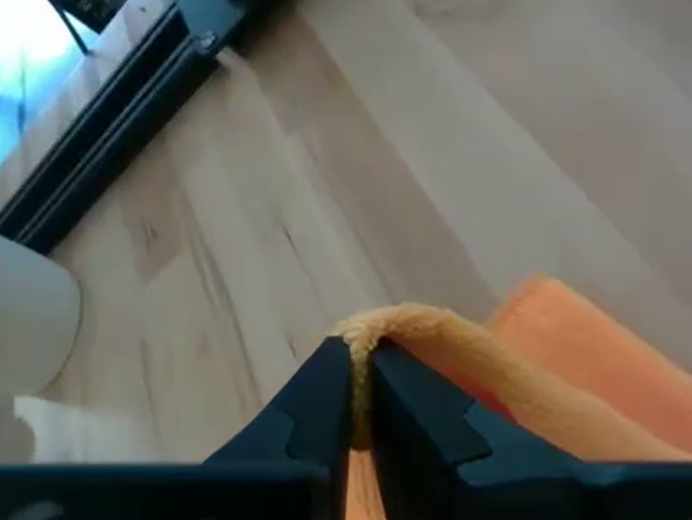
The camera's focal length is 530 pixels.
(1) the spot at pixel (152, 122) or the spot at pixel (322, 17) nearer to camera
Solution: The spot at pixel (322, 17).
(2) How far is the spot at pixel (528, 0) from where the picture was taken?
Solution: 0.226 m.
(3) Between the spot at pixel (590, 38) and the spot at pixel (360, 65), which is nearer the lens?
Solution: The spot at pixel (590, 38).
(4) Is the spot at pixel (442, 143) in excess of 0.4 m from the lens? Write 1 for yes and 0 for no.
Solution: 0
(5) What is the depth value of the spot at pixel (237, 367)?
Solution: 0.253 m.
(6) Based on this photo, what's the distance between the spot at pixel (237, 367) and the spot at pixel (322, 17)?
Solution: 0.197 m.
(7) How far is the spot at pixel (152, 122) to the spot at pixel (360, 65)?
Solution: 0.166 m.
